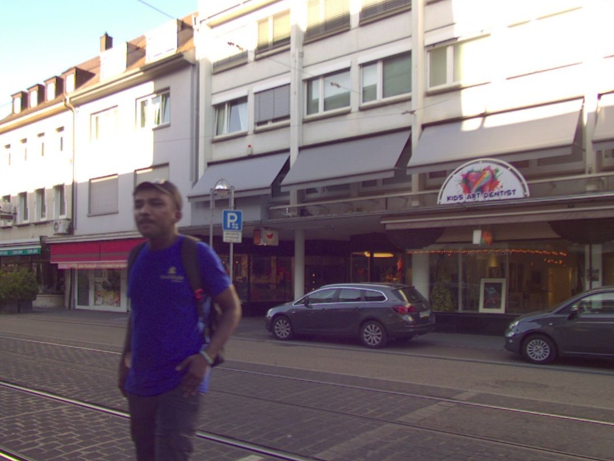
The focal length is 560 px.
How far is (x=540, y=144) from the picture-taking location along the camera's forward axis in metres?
14.7

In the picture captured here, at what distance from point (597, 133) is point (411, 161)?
5284 millimetres

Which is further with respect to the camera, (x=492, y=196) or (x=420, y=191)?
(x=420, y=191)

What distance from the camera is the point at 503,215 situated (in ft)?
47.3

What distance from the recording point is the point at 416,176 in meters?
17.3

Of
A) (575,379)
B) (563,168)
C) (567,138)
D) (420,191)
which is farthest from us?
(420,191)

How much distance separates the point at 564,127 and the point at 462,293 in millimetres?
6269

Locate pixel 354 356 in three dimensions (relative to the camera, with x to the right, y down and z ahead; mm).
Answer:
(1028, 2701, 12353)

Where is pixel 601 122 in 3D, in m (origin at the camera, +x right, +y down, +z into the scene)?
(6.84, -2.43, 14.32)

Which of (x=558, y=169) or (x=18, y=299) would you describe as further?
(x=18, y=299)

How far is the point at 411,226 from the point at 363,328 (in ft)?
11.6

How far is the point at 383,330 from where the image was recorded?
43.1 feet

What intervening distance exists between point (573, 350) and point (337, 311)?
5116 millimetres

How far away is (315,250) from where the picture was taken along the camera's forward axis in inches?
956

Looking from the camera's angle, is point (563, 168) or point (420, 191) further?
point (420, 191)

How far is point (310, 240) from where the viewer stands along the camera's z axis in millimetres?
22693

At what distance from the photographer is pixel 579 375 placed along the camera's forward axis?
9.99 m

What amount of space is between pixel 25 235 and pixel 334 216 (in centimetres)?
1998

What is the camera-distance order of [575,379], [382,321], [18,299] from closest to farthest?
[575,379] → [382,321] → [18,299]

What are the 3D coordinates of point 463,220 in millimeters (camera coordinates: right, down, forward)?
(3953, -214, 14983)

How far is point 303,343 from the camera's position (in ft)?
48.5

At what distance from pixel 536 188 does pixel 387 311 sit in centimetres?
576

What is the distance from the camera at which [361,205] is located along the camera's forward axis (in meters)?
18.7
